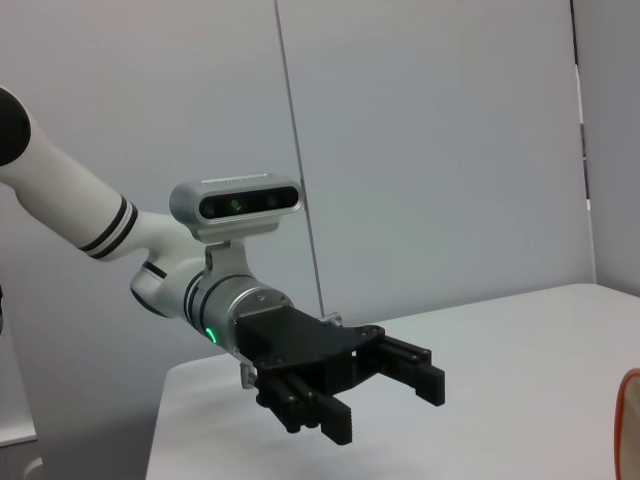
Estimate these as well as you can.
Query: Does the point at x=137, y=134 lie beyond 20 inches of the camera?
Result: yes
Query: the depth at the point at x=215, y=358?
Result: 857 millimetres
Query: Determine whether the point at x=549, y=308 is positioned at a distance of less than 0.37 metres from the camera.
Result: no
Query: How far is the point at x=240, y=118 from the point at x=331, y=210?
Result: 177 millimetres
